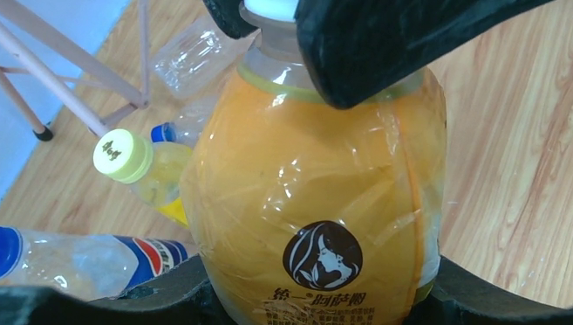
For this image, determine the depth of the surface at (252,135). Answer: About 6.3 cm from the camera.
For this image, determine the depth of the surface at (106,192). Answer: About 52.1 cm from the camera.
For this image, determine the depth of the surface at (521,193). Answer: About 33.6 cm from the camera.
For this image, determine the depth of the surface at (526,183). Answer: About 33.7 cm from the camera.
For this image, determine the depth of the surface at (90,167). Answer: About 54.7 cm from the camera.
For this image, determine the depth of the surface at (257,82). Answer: About 6.6 cm from the camera.
